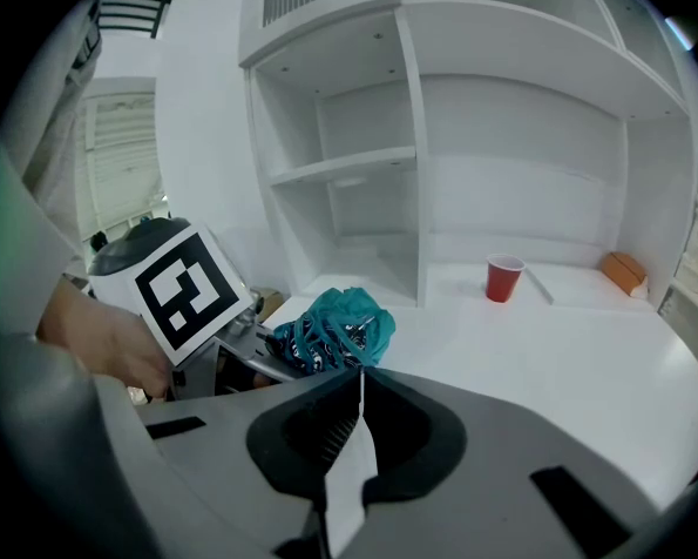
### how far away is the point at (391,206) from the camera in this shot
Depth: 0.498 meters.

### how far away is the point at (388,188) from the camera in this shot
Depth: 0.476 meters.

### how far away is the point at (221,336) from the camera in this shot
Depth: 0.097 meters.

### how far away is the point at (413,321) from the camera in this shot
Depth: 0.302 meters.

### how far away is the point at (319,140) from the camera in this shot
Depth: 0.448 meters.

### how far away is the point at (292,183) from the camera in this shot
Depth: 0.349 meters.

